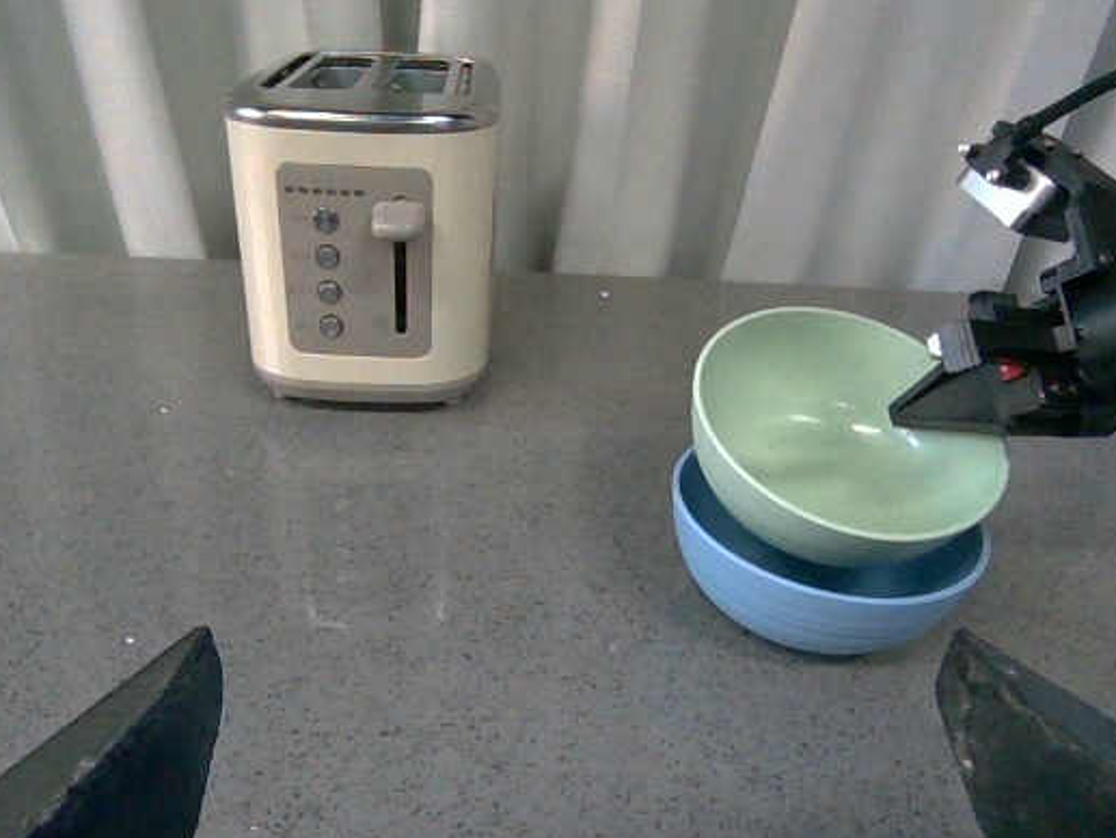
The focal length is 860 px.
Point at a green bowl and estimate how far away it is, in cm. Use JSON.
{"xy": [806, 461], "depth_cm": 42.6}
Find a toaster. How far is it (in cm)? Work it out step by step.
Position in the image: (359, 152)
Opposite edges: (238, 226), (491, 226)
Size in pixels = 491 - 238 = 253 px
Real size: about 14.2 cm
Depth = focal length * real size / size in pixels = 860 * 14.2 / 253 = 48.3 cm
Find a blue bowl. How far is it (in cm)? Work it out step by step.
Position in the image: (806, 605)
Opposite edges: (676, 531), (954, 604)
Size in pixels = sqrt((954 - 676)^2 + (604 - 531)^2) = 287 px
Real size: about 11.1 cm
Depth = focal length * real size / size in pixels = 860 * 11.1 / 287 = 33.3 cm
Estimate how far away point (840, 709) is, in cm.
34.9
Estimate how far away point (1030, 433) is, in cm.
35.6
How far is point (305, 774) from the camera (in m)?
0.31
